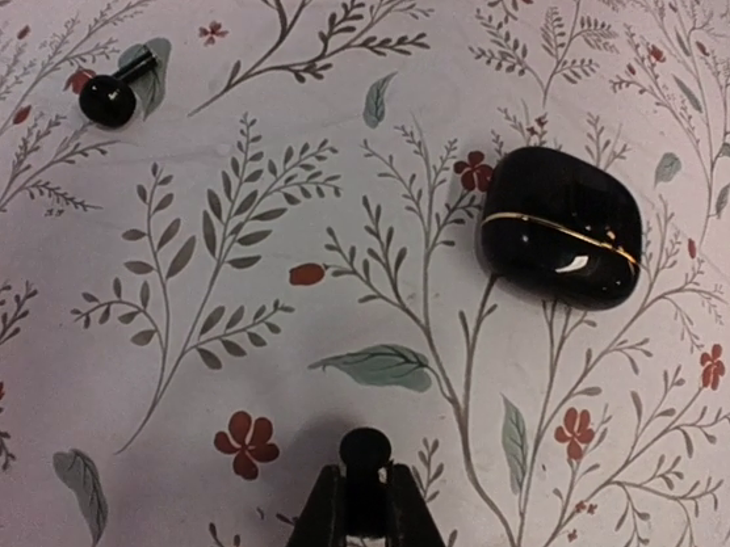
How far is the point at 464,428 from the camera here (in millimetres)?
117

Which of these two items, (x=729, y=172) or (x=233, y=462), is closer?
(x=233, y=462)

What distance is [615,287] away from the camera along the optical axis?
116mm

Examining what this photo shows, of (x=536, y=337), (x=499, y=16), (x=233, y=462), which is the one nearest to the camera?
(x=233, y=462)

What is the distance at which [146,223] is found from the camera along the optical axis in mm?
116

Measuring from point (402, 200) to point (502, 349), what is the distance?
5.3 cm

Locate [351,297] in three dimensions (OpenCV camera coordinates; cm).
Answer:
(-0.4, 0.6, 12.1)

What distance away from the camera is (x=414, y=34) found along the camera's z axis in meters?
0.148

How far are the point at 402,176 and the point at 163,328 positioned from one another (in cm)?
8.1

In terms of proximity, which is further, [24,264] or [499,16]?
[499,16]

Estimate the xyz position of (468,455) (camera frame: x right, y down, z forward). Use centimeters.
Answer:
(2.8, 5.1, 11.5)

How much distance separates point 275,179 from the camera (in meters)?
0.125

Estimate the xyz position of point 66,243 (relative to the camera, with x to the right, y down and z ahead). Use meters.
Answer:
(-0.087, -0.008, 0.110)

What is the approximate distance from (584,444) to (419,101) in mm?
123

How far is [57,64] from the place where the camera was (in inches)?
4.81

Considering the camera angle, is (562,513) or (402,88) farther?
(402,88)

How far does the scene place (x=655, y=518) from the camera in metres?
0.119

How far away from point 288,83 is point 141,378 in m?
0.099

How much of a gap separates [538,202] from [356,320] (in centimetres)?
5.9

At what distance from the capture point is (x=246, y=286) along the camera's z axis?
0.117 meters

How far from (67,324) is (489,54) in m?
0.169

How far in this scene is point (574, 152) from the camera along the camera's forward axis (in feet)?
0.481

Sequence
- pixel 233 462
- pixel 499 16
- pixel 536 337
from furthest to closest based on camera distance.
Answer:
pixel 499 16 → pixel 536 337 → pixel 233 462
